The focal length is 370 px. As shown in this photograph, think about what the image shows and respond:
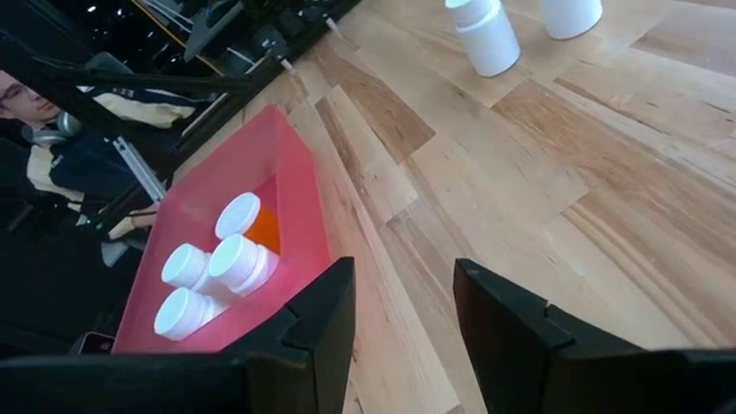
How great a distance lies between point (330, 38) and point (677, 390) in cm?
68.6

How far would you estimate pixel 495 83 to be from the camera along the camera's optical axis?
1.053 feet

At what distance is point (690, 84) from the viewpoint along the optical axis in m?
0.217

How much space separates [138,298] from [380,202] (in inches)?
9.47

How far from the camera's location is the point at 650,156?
207 mm

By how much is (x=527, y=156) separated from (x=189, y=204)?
392 mm

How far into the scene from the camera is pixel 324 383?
0.068 metres

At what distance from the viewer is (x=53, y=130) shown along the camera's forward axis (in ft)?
4.428

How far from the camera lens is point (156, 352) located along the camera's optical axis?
30.9 cm

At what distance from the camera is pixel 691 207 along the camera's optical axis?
182 mm

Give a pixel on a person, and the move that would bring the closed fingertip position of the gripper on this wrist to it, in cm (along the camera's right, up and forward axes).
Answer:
(33, 115), offset (-123.7, 34.6, 121.4)

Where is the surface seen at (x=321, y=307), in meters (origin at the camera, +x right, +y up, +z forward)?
(-0.010, -0.020, 0.074)

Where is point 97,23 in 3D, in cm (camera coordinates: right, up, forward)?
(-220.8, 145.8, 292.4)

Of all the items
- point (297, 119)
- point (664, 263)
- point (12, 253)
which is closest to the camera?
point (664, 263)

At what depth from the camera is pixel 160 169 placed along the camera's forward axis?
2.417 ft

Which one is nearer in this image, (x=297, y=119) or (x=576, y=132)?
(x=576, y=132)

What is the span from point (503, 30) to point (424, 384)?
0.272 meters

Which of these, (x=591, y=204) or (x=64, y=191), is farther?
(x=64, y=191)
